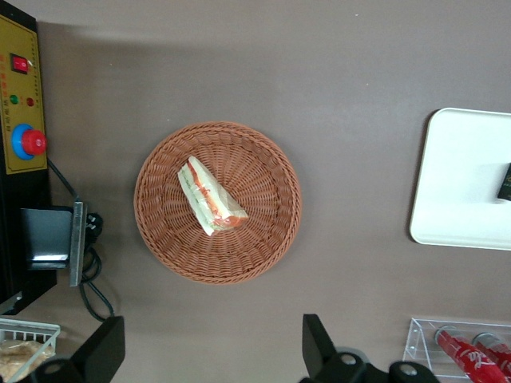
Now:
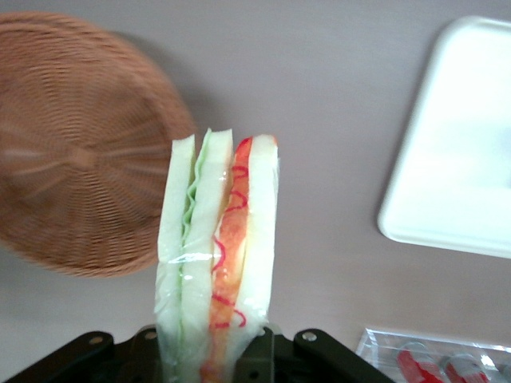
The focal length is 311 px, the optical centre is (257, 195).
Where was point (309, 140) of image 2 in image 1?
[360, 181]
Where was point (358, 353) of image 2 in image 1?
[408, 339]
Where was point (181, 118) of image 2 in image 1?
[291, 172]
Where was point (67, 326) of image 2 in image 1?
[187, 335]
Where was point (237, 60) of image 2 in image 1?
[315, 137]
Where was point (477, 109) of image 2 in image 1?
[459, 155]
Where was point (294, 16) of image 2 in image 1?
[347, 112]
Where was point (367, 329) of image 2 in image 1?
[413, 319]
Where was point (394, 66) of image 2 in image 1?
[407, 135]
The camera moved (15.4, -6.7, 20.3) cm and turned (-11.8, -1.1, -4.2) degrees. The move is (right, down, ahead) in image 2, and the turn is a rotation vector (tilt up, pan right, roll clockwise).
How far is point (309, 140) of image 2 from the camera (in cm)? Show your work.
Same point in image 1: (360, 181)
Lens distortion: small
Without the rotation = (360, 181) rotated by (11.8, 1.1, 4.2) degrees = (373, 123)
Disparity in x = 373 - 309 = 64 px
Pixels from centre = 373 - 257 = 116 px
Depth = (focal length · move right - pixels from centre · move ahead) / disparity = (311 · 15.4 - 116 · 20.3) / 64 = (4789.4 - 2354.8) / 64 = 2434.6 / 64 = 38.0 cm
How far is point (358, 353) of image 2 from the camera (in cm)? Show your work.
Same point in image 1: (408, 339)
Lens distortion: small
Without the rotation = (408, 339) rotated by (11.8, 1.1, 4.2) degrees = (396, 278)
Disparity in y = 278 - 353 = -75 px
Pixels from centre = 278 - 195 = 83 px
Depth = (focal length · move down - pixels from centre · move ahead) / disparity = (311 · (-6.7) - 83 · 20.3) / (-75) = (-2083.7 - 1684.9) / (-75) = -3768.6 / (-75) = 50.2 cm
